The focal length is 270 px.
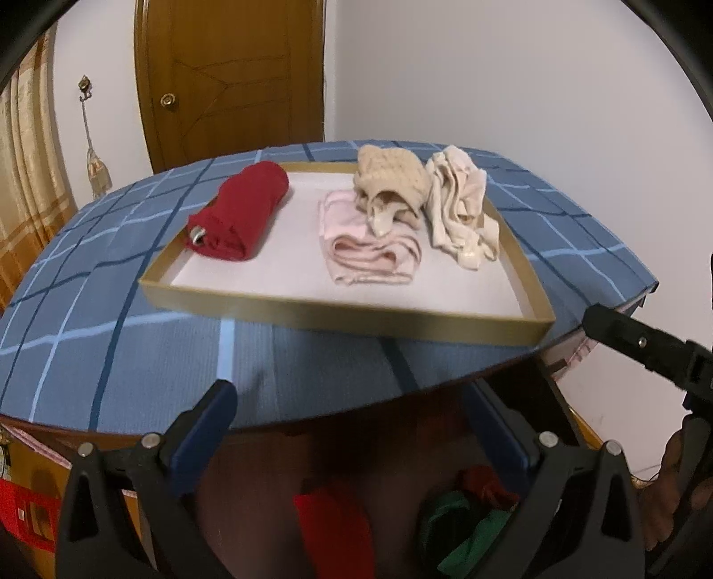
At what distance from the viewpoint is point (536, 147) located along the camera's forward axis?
0.51m

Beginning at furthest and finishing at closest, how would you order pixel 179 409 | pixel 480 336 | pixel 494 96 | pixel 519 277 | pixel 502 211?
pixel 494 96 → pixel 502 211 → pixel 519 277 → pixel 480 336 → pixel 179 409

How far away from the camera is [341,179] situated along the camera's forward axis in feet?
1.14

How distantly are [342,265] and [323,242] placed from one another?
0.05 metres

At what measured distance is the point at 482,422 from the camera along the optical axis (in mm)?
87

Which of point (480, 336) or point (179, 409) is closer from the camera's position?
point (179, 409)

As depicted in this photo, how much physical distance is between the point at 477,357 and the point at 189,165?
0.66m

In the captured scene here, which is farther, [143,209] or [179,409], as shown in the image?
[143,209]

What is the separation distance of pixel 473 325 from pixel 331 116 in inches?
60.51

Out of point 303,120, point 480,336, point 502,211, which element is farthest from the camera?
point 303,120

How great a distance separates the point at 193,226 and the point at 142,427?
0.17m

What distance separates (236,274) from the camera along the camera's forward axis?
0.715 feet

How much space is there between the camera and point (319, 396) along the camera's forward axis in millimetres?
145

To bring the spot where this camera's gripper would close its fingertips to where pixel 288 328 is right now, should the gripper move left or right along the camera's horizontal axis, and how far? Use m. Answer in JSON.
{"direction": "left", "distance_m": 0.041}

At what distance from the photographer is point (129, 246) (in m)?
0.26

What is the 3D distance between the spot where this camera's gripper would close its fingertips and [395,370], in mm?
40

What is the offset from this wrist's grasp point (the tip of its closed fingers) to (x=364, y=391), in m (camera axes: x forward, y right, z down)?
(0.018, 0.009, 0.014)

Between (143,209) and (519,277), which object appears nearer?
(519,277)

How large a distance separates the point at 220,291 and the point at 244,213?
8.8cm

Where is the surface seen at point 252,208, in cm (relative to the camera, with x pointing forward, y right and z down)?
(22.7, -8.8, -8.7)

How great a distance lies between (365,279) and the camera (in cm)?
20.4

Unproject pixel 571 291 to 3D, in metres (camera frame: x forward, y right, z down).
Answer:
(0.209, 0.228, -0.013)

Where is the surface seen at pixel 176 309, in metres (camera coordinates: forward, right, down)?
(0.186, -0.137, 0.004)

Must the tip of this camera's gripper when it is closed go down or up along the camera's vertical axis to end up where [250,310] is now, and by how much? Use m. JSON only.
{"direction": "up", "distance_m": 0.031}

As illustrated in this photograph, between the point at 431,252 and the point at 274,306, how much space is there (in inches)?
6.01

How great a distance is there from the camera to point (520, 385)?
0.27 m

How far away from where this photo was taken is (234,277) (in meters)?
0.21
